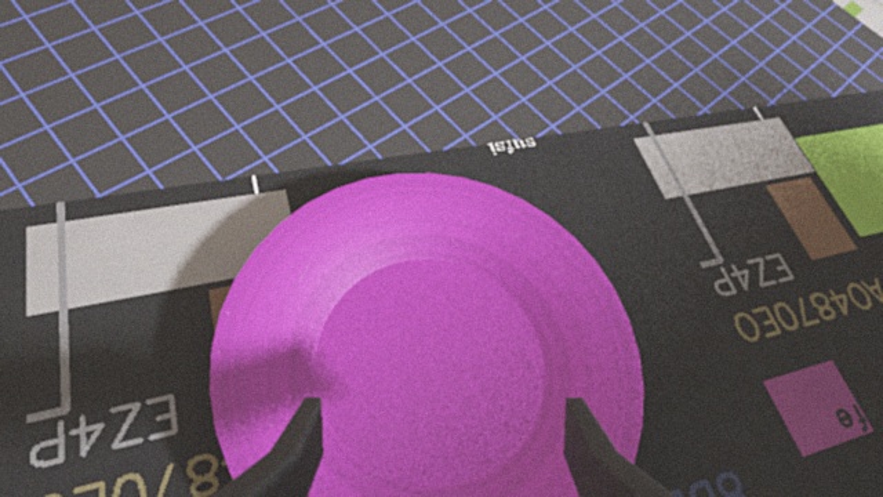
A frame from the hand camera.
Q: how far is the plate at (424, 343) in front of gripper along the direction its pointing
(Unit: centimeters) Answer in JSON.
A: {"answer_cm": 6.6}
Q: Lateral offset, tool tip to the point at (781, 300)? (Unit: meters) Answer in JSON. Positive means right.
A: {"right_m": 0.168}
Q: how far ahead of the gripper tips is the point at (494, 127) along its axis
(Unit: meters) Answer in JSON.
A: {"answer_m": 0.154}
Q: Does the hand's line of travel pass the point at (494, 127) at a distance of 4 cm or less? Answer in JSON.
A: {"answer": false}
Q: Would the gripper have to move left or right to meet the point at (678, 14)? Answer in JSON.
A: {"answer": "right"}
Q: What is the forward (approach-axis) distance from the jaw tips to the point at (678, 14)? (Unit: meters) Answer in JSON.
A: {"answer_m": 0.246}
